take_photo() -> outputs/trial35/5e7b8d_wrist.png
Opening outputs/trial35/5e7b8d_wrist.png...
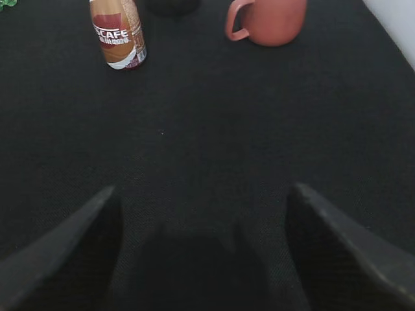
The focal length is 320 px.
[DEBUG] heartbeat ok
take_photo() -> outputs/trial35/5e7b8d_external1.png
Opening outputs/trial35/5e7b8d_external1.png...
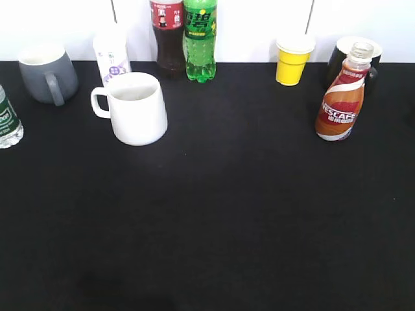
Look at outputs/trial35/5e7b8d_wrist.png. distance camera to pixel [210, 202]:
27 cm.
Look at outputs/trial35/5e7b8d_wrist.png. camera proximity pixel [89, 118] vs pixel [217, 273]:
Pixel [217, 273].
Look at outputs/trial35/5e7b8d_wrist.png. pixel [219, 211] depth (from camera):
26 cm.
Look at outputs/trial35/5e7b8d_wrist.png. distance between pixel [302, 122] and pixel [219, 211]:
13 cm.
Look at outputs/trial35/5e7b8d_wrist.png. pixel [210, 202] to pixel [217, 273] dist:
6 cm.
